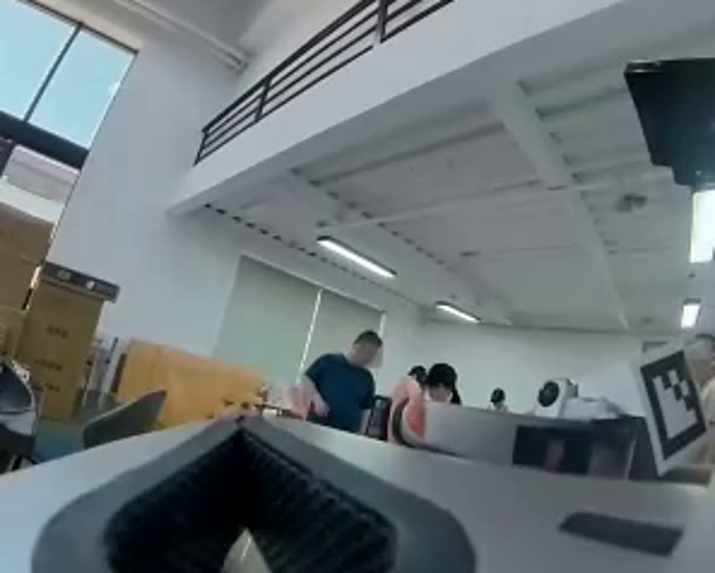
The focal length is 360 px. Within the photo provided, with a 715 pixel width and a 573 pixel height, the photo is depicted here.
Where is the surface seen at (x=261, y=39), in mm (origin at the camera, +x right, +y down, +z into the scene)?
(-1064, -3215, 3964)

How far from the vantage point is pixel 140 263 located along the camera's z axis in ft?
11.98

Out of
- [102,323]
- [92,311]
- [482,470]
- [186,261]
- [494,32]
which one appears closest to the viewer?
[482,470]

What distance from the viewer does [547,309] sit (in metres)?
5.33

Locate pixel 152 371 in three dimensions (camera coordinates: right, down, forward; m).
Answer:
(-2.189, 1.030, 3.580)

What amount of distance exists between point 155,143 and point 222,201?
1.17 m

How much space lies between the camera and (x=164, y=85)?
147.81 inches

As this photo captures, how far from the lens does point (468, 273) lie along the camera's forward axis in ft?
15.53

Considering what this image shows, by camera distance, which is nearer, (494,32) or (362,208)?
(494,32)

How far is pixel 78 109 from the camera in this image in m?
3.17

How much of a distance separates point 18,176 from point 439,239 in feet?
15.80

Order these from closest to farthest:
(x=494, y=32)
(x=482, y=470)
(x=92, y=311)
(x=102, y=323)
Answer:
(x=482, y=470)
(x=494, y=32)
(x=92, y=311)
(x=102, y=323)

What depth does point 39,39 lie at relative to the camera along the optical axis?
268.6cm

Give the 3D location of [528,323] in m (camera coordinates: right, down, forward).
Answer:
(2.558, 0.580, 5.634)

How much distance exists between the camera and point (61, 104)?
9.899 feet

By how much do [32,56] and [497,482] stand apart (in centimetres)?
543.8

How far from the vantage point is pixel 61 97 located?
3.01 metres

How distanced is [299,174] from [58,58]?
3.62 metres

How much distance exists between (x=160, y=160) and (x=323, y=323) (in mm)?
3337

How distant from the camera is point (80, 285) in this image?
86.89 inches

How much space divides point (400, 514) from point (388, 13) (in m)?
2.80

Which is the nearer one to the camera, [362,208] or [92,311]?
[92,311]

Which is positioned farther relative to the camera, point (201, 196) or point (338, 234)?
point (338, 234)
